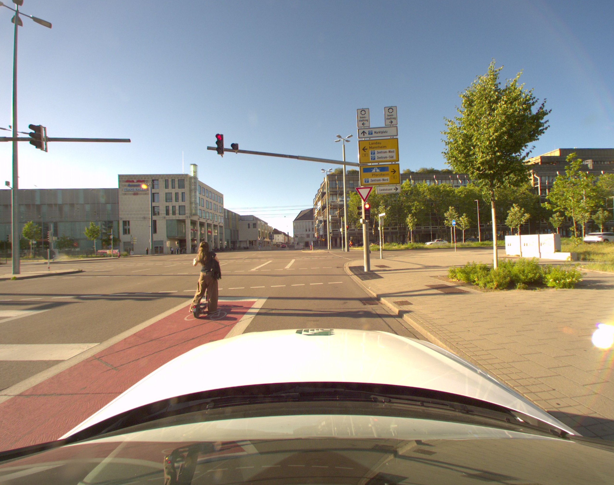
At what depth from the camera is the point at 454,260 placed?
46.5ft

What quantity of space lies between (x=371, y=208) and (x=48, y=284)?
62.0 m

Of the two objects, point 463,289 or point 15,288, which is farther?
point 15,288

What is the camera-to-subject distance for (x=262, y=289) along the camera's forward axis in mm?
7511

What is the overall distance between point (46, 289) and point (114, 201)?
224ft

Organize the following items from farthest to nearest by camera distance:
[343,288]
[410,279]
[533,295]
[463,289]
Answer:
[410,279], [343,288], [463,289], [533,295]

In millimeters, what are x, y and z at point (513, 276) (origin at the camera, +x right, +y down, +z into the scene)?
(5758, 938, 6325)

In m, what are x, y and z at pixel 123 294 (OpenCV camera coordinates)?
(-5.67, 1.57, 7.32)

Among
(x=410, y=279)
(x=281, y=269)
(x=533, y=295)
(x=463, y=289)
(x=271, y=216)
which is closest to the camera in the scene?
(x=533, y=295)

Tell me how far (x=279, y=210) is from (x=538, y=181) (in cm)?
6788

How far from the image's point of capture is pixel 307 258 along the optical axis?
803 inches

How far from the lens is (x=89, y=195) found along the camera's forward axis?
200ft

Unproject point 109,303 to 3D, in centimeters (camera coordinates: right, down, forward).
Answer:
(-511, 157, 615)

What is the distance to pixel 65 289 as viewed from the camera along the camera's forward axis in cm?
828

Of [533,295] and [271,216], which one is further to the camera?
[271,216]

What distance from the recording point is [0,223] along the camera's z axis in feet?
195

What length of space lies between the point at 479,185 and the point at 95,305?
1136 centimetres

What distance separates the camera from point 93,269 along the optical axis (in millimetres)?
16317

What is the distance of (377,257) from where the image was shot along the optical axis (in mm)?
20677

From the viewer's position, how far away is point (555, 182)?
18273 mm

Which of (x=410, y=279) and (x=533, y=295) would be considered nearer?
(x=533, y=295)

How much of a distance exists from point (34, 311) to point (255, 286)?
521 centimetres

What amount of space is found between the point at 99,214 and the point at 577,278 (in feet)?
271
